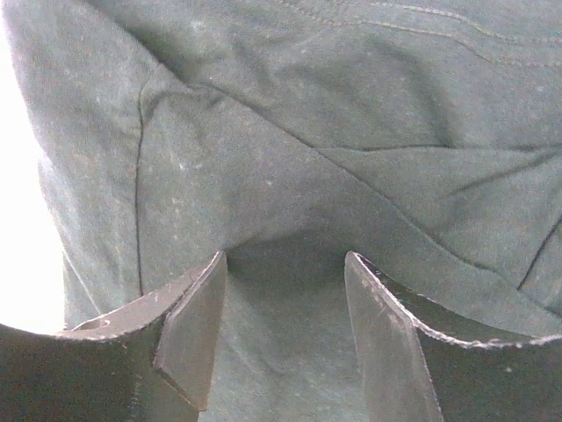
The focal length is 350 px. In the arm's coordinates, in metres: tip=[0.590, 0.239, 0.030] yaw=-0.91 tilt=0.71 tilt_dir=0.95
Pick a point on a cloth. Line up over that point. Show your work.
Cloth: pixel (287, 135)
Spot straight below the gripper: (284, 258)
Offset right in the image ≈ 0.002 m
Offset up in the image ≈ 0.050 m
Image right, in the arm's axes = (cos(yaw), sin(yaw)) = (cos(-0.91), sin(-0.91)) = (0.614, -0.790)
Image up, in the arm's axes = (-sin(yaw), cos(yaw)) = (0.790, 0.614)
Move = offset right × image right + offset up × image up = 0.002 × (0.614, -0.790) + 0.050 × (0.790, 0.614) = (0.041, 0.029) m
Target = tip + move = (0.590, 0.239) + (0.041, 0.029) = (0.631, 0.268) m
Length of the move = √(0.041² + 0.029²) = 0.050 m
Lined up to begin with (within 0.02 m)? 0.050 ≥ 0.02, so no
